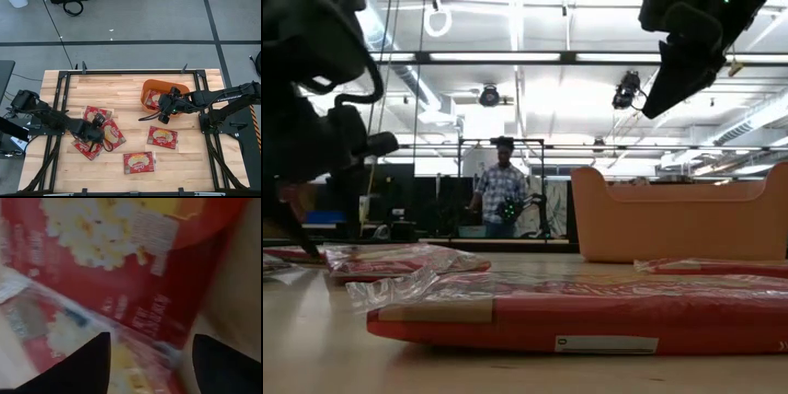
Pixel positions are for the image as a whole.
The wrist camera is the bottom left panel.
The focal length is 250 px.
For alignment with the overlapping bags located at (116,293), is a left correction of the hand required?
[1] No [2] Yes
2
